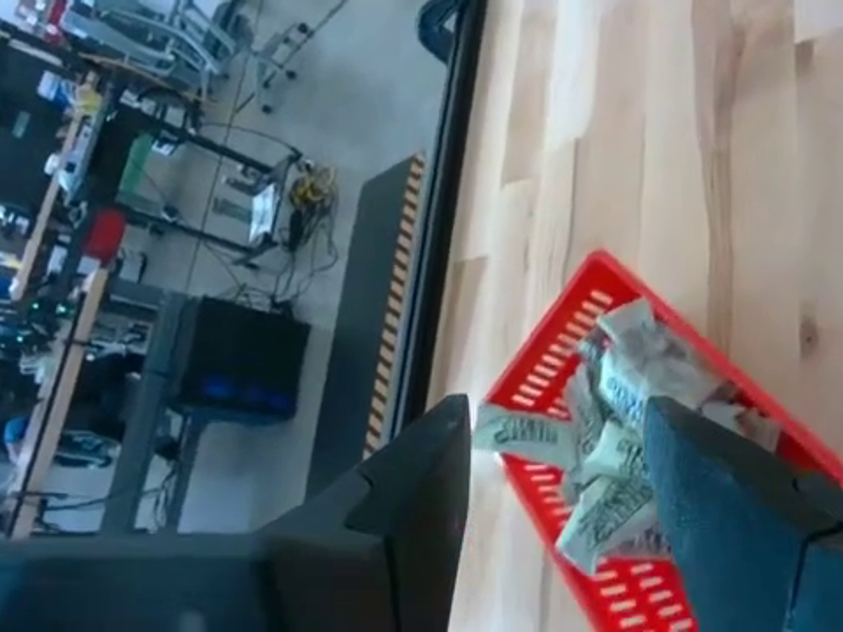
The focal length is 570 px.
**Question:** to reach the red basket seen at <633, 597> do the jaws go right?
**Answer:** Yep

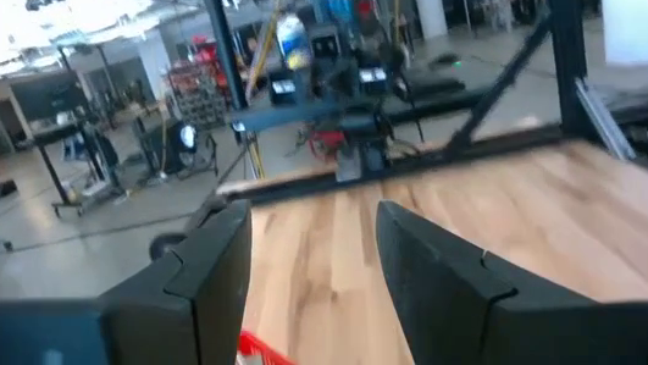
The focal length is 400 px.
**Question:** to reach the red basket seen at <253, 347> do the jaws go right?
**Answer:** Nope

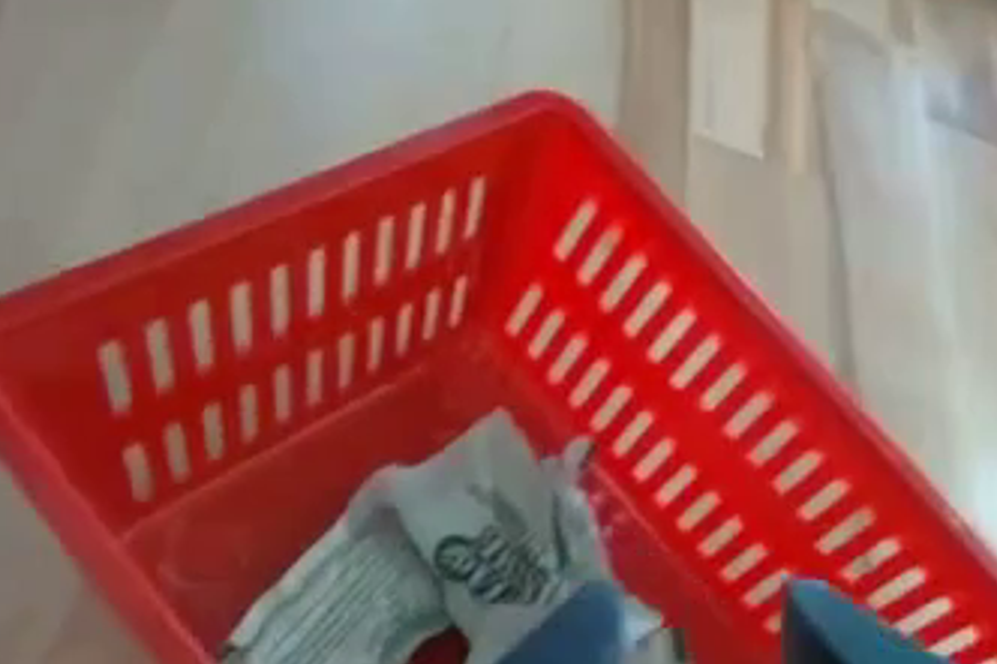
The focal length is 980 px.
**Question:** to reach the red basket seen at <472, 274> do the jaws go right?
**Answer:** Nope

